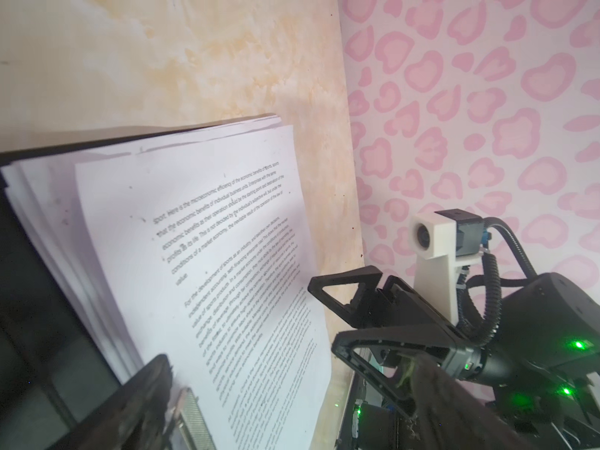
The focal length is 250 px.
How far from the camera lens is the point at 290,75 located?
0.29 meters

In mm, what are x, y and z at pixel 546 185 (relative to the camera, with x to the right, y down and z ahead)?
(482, -72, 510)

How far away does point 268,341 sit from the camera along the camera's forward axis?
0.22 meters

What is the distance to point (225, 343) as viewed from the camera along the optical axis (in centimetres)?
16.9

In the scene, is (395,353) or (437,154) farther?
(437,154)

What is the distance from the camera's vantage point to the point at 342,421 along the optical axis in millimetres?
402

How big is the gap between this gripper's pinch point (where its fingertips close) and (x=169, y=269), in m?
0.08

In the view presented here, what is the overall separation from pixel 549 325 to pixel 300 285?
0.688ft

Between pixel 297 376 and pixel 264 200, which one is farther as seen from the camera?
pixel 297 376

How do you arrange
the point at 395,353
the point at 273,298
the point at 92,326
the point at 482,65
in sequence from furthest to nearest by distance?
1. the point at 482,65
2. the point at 273,298
3. the point at 395,353
4. the point at 92,326

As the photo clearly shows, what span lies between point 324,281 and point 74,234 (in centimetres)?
20.7

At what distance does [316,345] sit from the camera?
0.32 metres

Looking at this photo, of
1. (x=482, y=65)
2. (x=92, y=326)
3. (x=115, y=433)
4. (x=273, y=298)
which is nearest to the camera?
(x=115, y=433)

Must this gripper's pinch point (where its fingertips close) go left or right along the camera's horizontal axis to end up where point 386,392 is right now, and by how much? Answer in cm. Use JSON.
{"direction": "right", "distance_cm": 6.9}

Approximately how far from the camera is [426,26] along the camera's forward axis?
19.80 inches

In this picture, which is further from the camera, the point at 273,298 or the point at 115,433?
the point at 273,298

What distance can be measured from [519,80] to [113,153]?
0.65m

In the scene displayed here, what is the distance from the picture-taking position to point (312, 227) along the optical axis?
1.080 feet

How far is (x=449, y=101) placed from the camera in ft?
1.73

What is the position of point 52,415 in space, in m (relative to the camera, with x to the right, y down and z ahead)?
(-0.091, 0.065, 0.089)

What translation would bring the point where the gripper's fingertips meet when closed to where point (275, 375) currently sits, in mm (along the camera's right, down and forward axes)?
(-19, 75, 130)

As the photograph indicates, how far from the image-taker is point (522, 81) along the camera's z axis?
18.82 inches

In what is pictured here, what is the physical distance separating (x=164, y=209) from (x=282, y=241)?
0.429 ft

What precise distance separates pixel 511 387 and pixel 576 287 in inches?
3.96

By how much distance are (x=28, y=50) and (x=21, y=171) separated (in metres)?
0.04

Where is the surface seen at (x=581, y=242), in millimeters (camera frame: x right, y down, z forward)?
(553, 32, 516)

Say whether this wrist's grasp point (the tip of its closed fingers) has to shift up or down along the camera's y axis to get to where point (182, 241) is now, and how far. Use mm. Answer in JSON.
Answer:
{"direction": "up", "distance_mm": 41}
